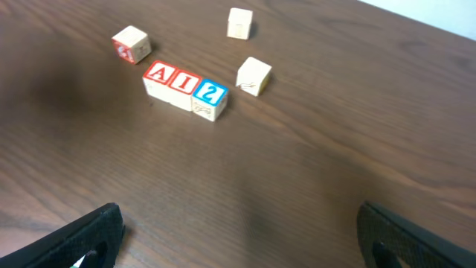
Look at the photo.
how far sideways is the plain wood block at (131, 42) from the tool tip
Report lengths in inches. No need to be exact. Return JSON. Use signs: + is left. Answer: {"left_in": 5}
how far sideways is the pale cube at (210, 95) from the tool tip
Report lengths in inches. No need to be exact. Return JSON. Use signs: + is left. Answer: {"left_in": 1}
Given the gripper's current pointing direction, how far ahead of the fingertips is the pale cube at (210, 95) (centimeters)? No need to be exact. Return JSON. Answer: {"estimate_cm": 18}
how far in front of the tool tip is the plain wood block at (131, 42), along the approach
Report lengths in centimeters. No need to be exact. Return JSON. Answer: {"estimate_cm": 23}
